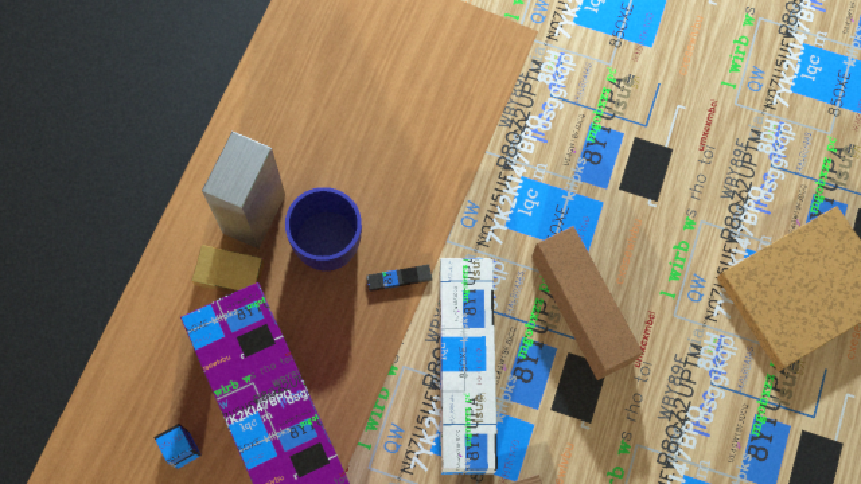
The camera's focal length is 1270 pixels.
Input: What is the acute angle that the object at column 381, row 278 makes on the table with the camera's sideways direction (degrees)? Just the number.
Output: 11
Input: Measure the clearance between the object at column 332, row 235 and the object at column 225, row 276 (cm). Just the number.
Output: 2.9
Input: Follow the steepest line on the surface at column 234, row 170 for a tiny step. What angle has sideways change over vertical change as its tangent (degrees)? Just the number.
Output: 90
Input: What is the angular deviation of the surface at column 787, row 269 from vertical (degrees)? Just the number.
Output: 90
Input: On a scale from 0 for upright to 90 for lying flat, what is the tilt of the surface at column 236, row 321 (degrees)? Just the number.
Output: 90
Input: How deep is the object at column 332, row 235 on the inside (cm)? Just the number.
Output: 5.3
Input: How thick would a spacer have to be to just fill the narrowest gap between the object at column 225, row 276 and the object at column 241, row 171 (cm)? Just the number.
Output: 1.2
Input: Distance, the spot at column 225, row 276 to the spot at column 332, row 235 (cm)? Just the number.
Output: 10.7
